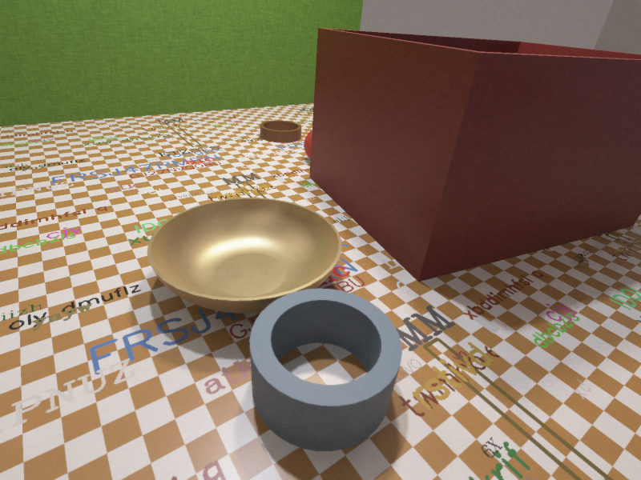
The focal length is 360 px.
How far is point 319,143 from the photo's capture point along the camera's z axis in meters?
0.558

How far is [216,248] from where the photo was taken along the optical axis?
401 millimetres

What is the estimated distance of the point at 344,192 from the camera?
1.673 feet

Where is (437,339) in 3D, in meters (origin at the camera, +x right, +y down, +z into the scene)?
(0.104, 0.088, 0.319)

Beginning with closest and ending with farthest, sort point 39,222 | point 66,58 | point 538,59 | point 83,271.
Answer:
point 538,59 → point 83,271 → point 39,222 → point 66,58

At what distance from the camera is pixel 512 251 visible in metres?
0.436

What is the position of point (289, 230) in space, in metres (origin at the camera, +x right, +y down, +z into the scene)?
(-0.036, -0.011, 0.421)

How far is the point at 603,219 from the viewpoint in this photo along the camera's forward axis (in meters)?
0.492

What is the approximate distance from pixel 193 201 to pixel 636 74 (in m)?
0.529

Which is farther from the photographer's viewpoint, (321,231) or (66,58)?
(66,58)

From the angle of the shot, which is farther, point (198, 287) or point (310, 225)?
point (310, 225)

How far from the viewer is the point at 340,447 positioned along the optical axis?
9.10 inches

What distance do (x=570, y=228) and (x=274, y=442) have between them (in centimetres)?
44.8

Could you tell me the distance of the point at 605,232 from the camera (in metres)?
0.514

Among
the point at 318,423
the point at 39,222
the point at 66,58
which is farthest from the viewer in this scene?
the point at 66,58

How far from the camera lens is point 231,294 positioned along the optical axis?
34.5cm

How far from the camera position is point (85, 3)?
0.716 m

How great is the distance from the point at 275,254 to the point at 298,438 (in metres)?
0.212

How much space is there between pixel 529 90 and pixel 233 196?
0.385m

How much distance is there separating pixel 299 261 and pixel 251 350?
0.549 feet

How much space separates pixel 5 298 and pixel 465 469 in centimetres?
39.8

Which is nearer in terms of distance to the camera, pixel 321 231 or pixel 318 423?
pixel 318 423

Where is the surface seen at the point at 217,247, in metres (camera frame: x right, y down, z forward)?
(-0.114, 0.008, 0.402)
